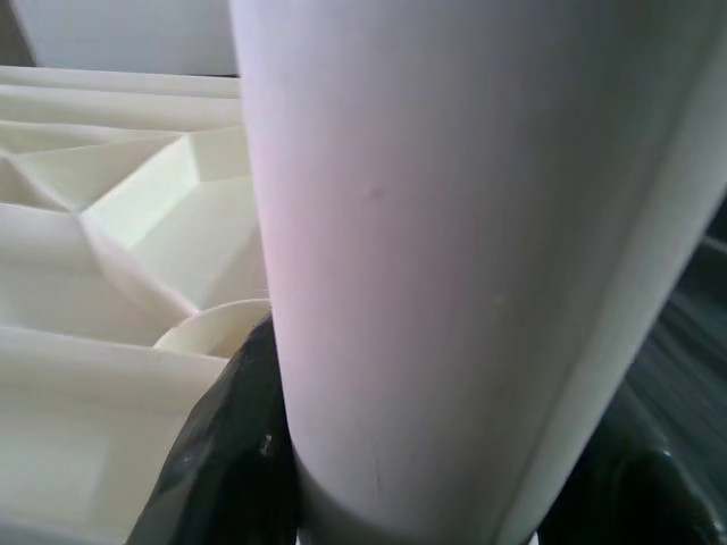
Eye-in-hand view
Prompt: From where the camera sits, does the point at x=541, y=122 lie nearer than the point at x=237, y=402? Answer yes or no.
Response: Yes.

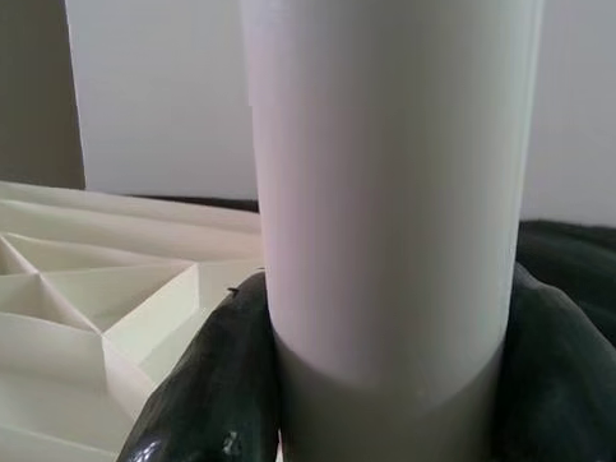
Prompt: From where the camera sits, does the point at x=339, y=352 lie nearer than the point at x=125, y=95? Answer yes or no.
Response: Yes.

